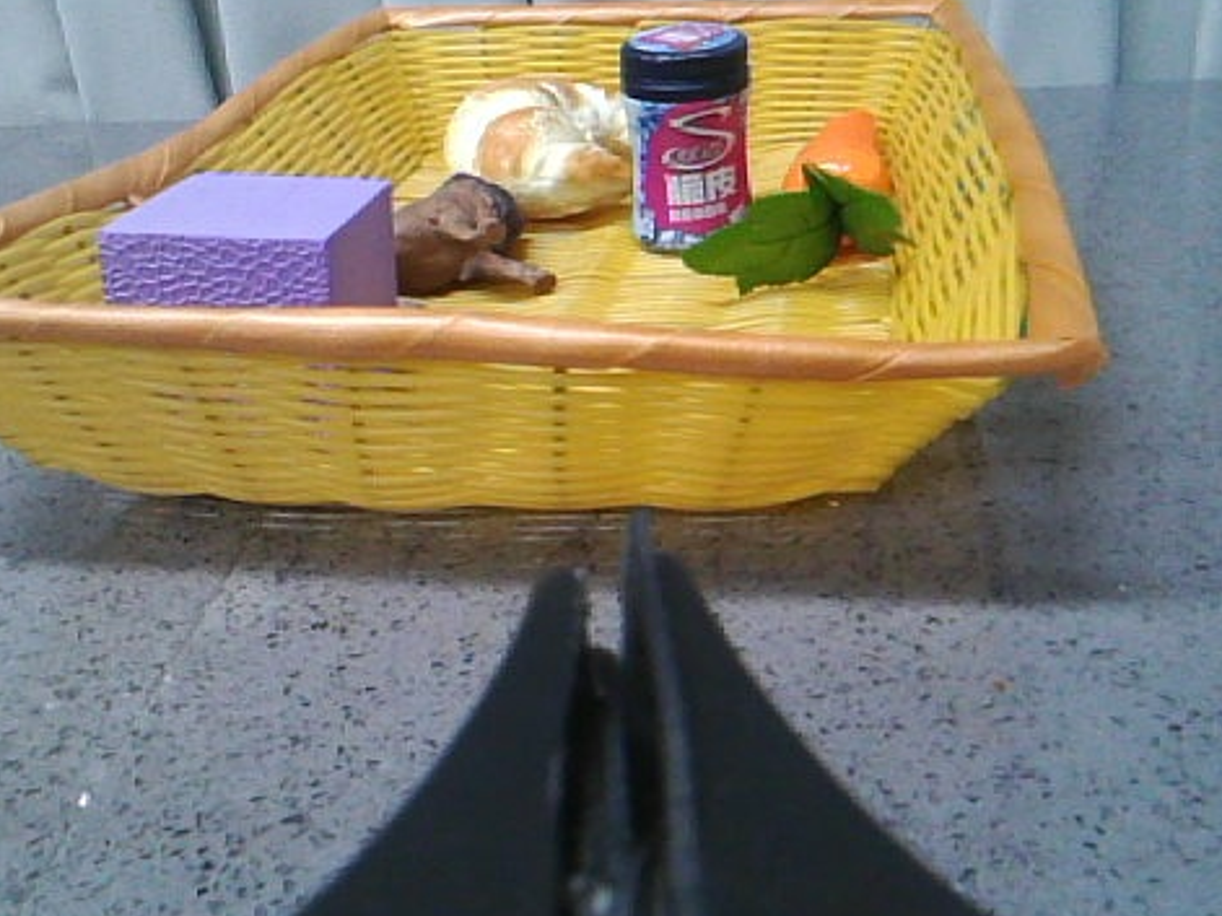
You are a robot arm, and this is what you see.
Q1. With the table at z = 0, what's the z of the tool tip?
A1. around 98 millimeters

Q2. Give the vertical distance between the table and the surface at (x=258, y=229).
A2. around 73 millimeters

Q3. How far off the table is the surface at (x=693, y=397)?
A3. around 54 millimeters

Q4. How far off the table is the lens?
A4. around 171 millimeters

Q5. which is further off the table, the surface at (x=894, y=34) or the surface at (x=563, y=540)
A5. the surface at (x=894, y=34)

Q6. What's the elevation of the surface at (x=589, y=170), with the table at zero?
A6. around 34 millimeters

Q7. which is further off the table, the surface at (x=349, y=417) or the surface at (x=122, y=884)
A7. the surface at (x=349, y=417)

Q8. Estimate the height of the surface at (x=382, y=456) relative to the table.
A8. around 34 millimeters

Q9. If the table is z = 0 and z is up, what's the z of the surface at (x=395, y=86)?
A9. around 48 millimeters

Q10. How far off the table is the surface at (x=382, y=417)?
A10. around 47 millimeters

